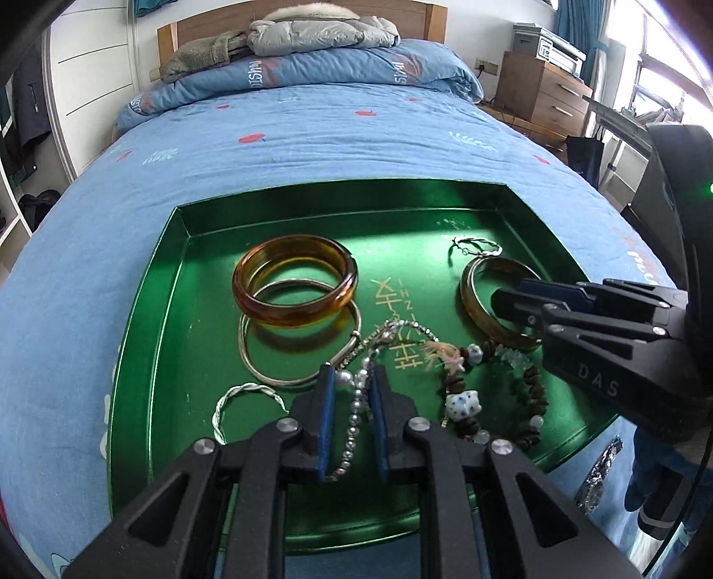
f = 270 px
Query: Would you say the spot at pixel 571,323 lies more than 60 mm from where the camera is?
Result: yes
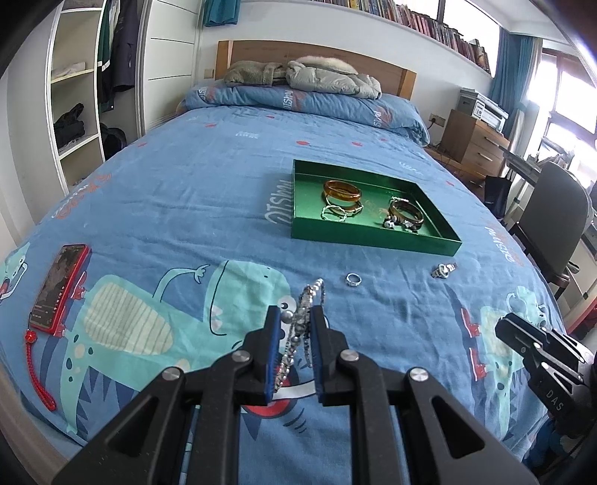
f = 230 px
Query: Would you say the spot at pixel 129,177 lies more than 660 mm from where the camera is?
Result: no
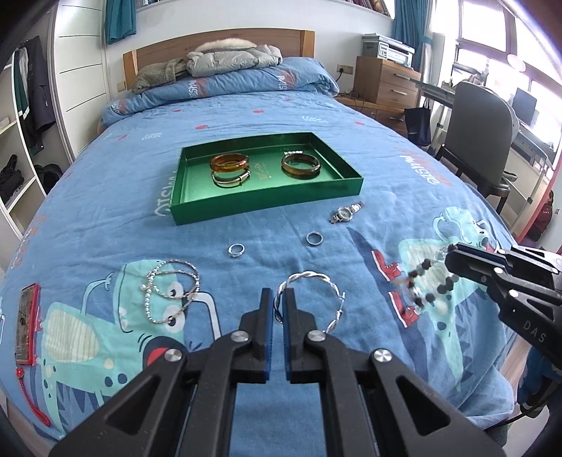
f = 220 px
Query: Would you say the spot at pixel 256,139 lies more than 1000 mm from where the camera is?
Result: no
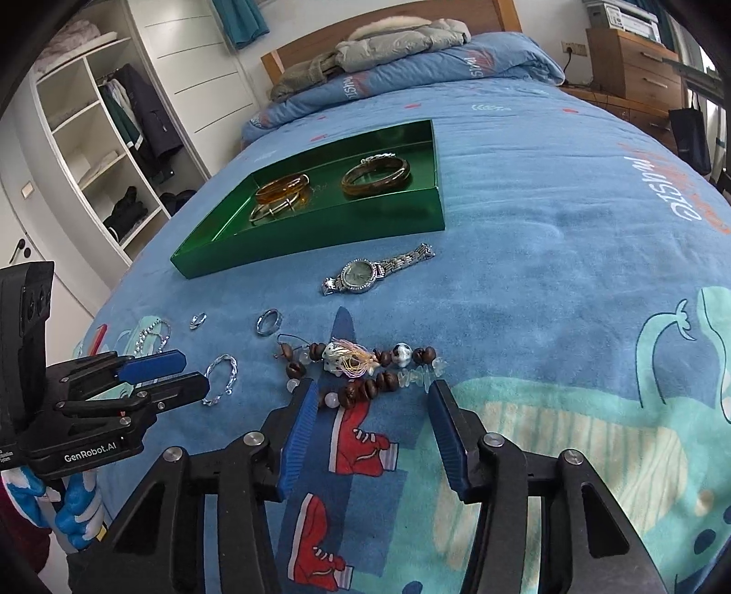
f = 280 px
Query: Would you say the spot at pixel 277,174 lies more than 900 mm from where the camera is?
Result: no
